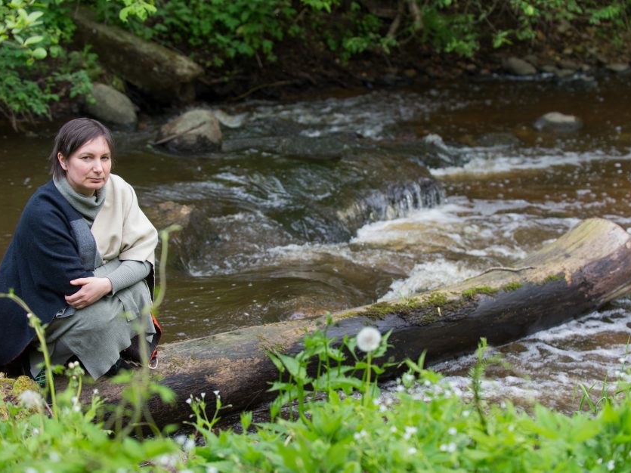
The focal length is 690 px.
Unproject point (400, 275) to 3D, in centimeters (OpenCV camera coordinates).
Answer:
(83, 38, 672)

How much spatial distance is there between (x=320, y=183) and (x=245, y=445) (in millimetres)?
6818

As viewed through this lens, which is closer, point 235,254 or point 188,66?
point 235,254

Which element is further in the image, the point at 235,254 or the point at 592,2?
the point at 592,2

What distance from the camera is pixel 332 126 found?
11687 millimetres

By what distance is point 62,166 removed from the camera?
330 cm

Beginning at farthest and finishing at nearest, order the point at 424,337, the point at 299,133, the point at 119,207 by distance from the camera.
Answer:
1. the point at 299,133
2. the point at 424,337
3. the point at 119,207

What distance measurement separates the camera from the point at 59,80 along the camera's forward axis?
33.2ft

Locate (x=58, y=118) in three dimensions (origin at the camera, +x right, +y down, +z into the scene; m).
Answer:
(-4.03, -1.86, 10.80)

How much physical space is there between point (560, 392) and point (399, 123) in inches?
313

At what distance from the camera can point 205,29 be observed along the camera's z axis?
41.4 ft

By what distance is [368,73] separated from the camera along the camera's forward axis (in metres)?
14.9

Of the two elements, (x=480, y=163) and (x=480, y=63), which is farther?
(x=480, y=63)

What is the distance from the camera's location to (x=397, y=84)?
48.2 feet

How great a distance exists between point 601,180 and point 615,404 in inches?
303

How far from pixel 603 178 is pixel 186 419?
7.86 metres

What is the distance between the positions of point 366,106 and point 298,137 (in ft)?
9.71

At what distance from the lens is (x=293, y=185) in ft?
28.7

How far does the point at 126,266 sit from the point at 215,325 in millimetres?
2010

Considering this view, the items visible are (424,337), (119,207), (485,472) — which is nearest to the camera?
(485,472)

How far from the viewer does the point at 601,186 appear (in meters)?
9.46

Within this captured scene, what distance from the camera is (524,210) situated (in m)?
8.67

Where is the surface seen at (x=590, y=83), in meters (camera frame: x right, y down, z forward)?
(6.03, -3.35, 15.07)
